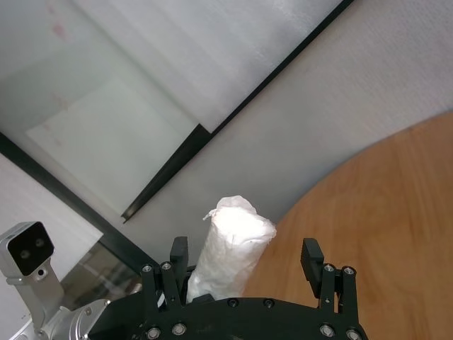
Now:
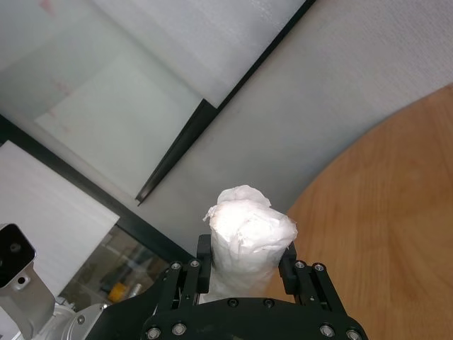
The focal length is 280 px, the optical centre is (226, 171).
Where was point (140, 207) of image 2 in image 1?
[125, 224]
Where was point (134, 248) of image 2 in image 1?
[113, 268]
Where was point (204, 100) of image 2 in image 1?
[199, 125]
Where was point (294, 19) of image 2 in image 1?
[283, 63]
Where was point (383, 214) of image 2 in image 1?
[353, 233]
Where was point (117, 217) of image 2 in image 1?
[101, 233]
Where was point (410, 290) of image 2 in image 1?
[371, 295]
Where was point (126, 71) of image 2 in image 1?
[127, 94]
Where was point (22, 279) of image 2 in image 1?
[41, 271]
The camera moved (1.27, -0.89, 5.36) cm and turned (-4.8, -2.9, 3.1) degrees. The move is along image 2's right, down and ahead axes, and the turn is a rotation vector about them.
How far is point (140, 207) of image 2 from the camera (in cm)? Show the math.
In image 1: (125, 224)
Lens distortion: small
With the camera's turn undone = (125, 224) rotated by (4.8, 2.9, -3.1) degrees = (144, 204)
Shift in x = 144 - 140 = 4 px, too small to triangulate
Depth by eye ≈ 198.0 cm
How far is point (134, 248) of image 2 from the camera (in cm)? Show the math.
In image 1: (113, 268)
Lens distortion: small
With the camera's turn undone = (113, 268) rotated by (4.8, 2.9, -3.1) degrees = (136, 246)
Shift in x = 136 - 134 = 2 px, too small to triangulate
Depth by eye ≈ 234.9 cm
